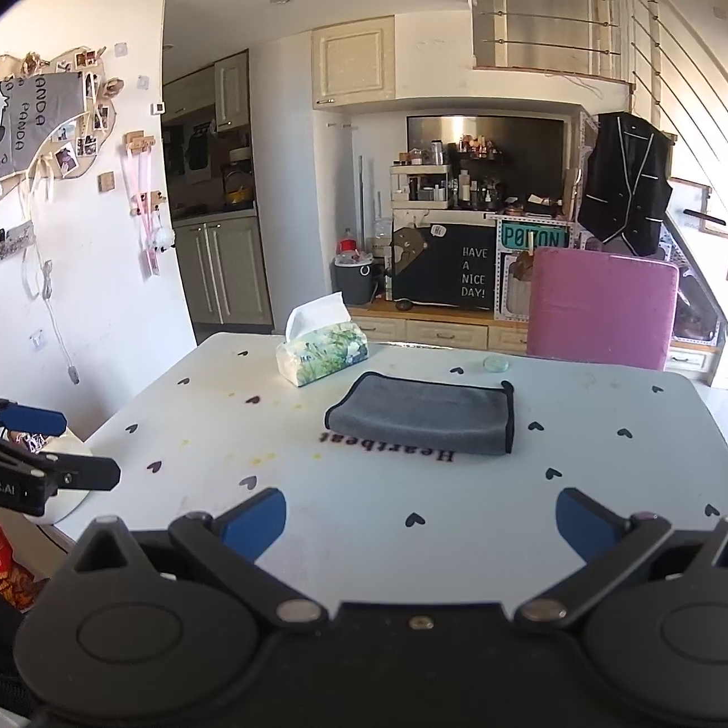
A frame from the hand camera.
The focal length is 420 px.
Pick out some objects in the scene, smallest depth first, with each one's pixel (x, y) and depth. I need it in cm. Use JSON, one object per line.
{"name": "gray cloth", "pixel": [377, 406], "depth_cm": 71.4}
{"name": "tissue pack", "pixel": [318, 353], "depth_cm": 79.5}
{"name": "black vest", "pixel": [627, 192], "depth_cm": 171.0}
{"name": "pink chair", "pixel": [586, 306], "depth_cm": 190.1}
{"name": "green license plate", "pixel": [514, 236], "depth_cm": 205.3}
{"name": "black letter board", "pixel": [453, 265], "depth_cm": 228.9}
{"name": "black trash can", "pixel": [354, 279], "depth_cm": 247.2}

